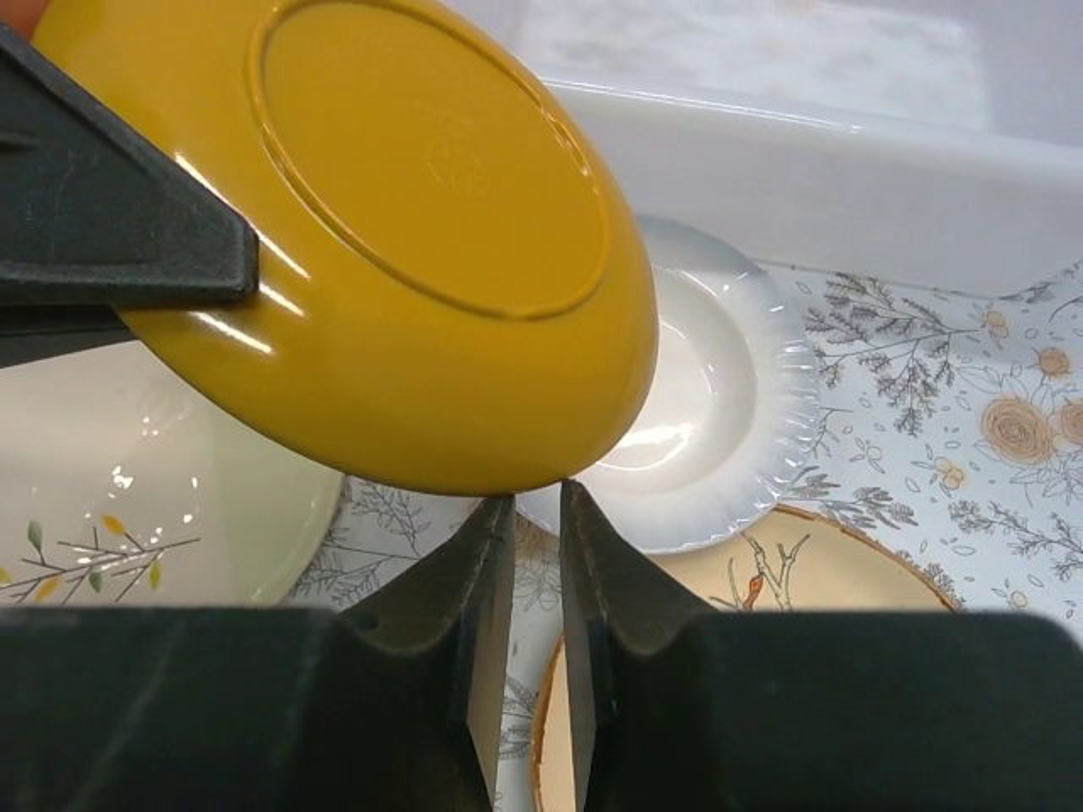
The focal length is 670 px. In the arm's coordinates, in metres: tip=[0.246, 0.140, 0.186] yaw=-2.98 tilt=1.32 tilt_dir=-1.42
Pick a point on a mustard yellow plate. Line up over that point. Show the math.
Mustard yellow plate: pixel (445, 334)
Going straight down, the gripper lands at: (535, 498)
Offset right in the picture: about -0.017 m
Offset up in the picture: about 0.016 m
Picture right, in the arm's axes = (cos(yaw), sin(yaw)) = (cos(-2.98), sin(-2.98)) = (-0.987, -0.161)
Picture up, in the arm's axes = (-sin(yaw), cos(yaw)) = (0.161, -0.987)
Move = offset right * picture right + offset up * picture up = -0.017 * (-0.987, -0.161) + 0.016 * (0.161, -0.987) = (0.019, -0.013) m
New position = tip + move = (0.246, 0.140) + (0.019, -0.013) = (0.265, 0.127) m
Distance to move = sqrt(0.019^2 + (-0.013)^2) = 0.023 m
Lined up before the move (within 0.02 m)? 0.023 >= 0.02, so no
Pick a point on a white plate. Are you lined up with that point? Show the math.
White plate: pixel (720, 440)
Going straight down, the gripper lands at: (535, 498)
Offset right in the picture: about 0.092 m
Offset up in the picture: about 0.080 m
Picture right, in the arm's axes = (cos(yaw), sin(yaw)) = (cos(-2.98), sin(-2.98)) = (-0.987, -0.161)
Picture up, in the arm's axes = (-sin(yaw), cos(yaw)) = (0.161, -0.987)
Move = offset right * picture right + offset up * picture up = 0.092 * (-0.987, -0.161) + 0.080 * (0.161, -0.987) = (-0.078, -0.094) m
New position = tip + move = (0.246, 0.140) + (-0.078, -0.094) = (0.168, 0.046) m
Distance to move = sqrt((-0.078)^2 + (-0.094)^2) = 0.122 m
Lined up (within 0.02 m)? 0.122 >= 0.02, so no
